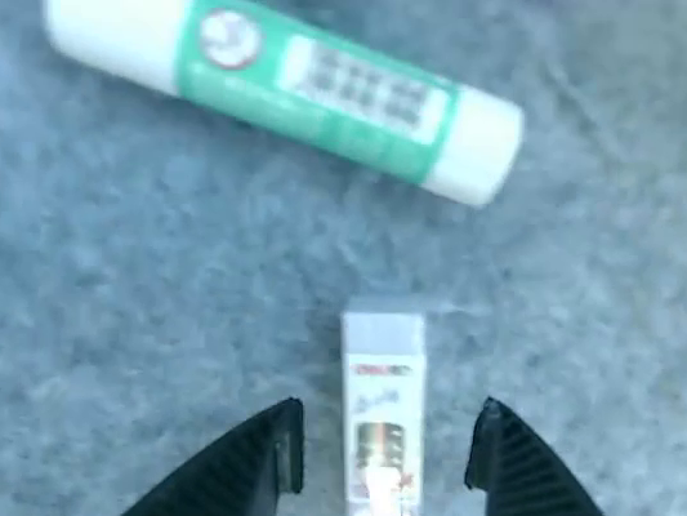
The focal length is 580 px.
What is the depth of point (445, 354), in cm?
13.3
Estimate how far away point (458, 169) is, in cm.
10.6
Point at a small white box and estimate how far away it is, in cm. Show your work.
Position in the image: (383, 386)
Endpoints: (344, 436), (423, 436)
Size in pixels = 423 - 344 = 79 px
True size ≈ 1.6 cm
Distance = focal length × true size / size in pixels = 580 × 1.6 / 79 = 11.7 cm
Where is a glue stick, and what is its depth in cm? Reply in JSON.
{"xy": [291, 88], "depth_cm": 10.1}
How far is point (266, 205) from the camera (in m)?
0.123
